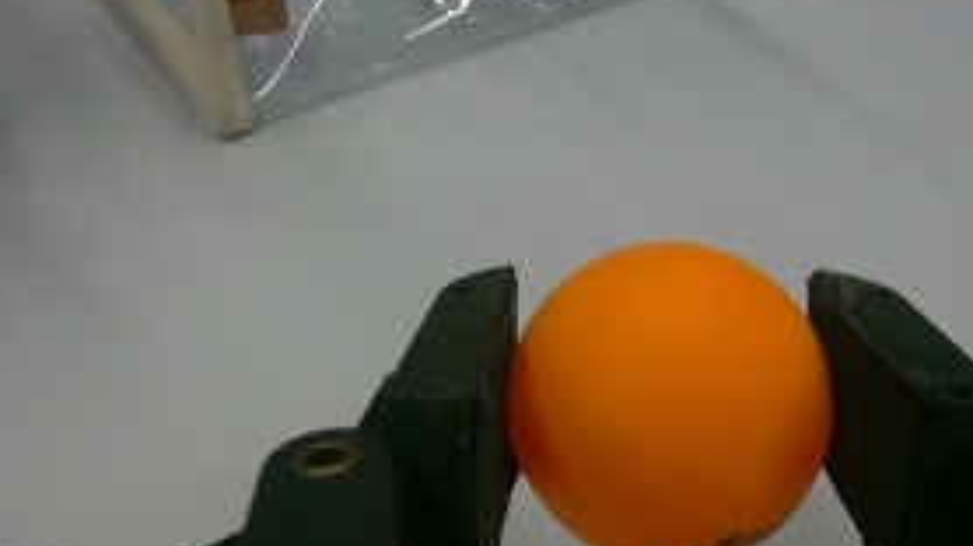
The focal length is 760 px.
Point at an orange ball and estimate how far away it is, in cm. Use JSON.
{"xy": [670, 393], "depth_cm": 7.2}
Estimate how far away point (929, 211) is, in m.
0.229
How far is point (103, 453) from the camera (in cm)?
16.0
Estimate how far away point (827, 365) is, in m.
0.089
